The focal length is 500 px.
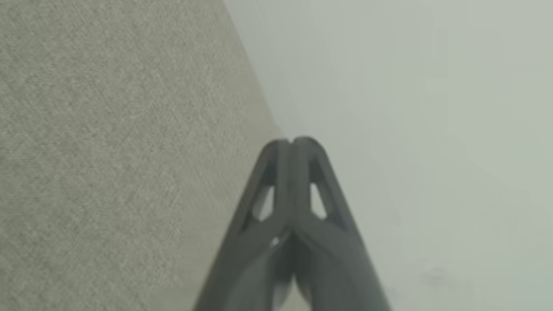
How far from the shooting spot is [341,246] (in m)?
0.079

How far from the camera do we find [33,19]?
20.4cm

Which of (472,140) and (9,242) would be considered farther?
(472,140)

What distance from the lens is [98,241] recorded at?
0.724 ft

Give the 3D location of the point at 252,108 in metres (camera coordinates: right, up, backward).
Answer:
(-0.020, 0.040, -0.418)

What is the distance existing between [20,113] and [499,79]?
60.2 cm

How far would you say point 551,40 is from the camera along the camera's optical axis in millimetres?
596

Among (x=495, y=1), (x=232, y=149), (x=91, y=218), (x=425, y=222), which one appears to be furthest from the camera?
(x=425, y=222)

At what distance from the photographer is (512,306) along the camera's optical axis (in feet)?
3.077

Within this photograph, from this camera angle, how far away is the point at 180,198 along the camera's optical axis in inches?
11.17

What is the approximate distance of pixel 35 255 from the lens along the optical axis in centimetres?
18.9

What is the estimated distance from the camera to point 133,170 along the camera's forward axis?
249 millimetres

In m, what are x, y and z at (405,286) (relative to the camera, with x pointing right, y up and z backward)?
(0.242, -0.244, -0.942)

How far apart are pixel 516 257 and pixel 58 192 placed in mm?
840

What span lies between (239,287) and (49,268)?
5.84 inches

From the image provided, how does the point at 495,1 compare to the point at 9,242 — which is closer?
the point at 9,242

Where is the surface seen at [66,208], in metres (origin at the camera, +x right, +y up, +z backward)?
(-0.083, -0.020, -0.206)

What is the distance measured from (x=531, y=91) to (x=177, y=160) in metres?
0.543

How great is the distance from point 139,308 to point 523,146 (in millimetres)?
634

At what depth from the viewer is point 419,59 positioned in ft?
2.097

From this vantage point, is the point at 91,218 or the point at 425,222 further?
the point at 425,222

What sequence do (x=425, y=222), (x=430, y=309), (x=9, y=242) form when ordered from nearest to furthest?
(x=9, y=242)
(x=425, y=222)
(x=430, y=309)

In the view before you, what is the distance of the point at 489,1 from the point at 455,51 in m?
0.075
